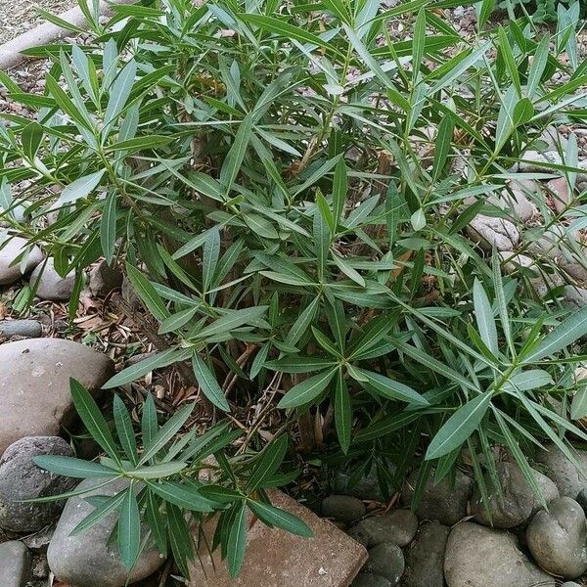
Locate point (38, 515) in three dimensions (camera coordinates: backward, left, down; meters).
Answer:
(-1.36, 0.51, 0.44)

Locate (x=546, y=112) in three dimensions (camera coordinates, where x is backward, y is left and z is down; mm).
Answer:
(-873, -323, -231)

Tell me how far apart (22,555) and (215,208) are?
80cm

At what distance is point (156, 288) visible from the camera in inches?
39.8

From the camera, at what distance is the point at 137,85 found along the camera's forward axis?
3.25 ft

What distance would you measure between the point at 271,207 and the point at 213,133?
0.78 feet

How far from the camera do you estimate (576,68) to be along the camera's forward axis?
108cm

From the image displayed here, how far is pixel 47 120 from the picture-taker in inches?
42.8

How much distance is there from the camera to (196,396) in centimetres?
154

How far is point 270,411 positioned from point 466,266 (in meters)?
0.47

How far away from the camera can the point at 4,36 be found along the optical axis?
3107 mm

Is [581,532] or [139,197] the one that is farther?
[581,532]

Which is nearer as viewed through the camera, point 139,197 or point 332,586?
point 139,197

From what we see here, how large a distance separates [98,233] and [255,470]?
46cm

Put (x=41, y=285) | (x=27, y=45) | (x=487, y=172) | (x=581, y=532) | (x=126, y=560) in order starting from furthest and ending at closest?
1. (x=27, y=45)
2. (x=41, y=285)
3. (x=581, y=532)
4. (x=487, y=172)
5. (x=126, y=560)

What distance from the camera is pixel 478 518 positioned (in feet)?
4.65

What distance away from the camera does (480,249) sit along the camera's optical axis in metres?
1.65

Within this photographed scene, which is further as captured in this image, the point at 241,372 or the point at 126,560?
the point at 241,372

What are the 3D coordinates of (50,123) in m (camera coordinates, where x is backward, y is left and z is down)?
(-1.22, 0.43, -0.30)

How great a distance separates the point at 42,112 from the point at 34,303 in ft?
2.72

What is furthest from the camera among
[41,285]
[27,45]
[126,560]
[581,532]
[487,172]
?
[27,45]

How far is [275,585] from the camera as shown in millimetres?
1241

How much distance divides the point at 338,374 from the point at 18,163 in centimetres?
121
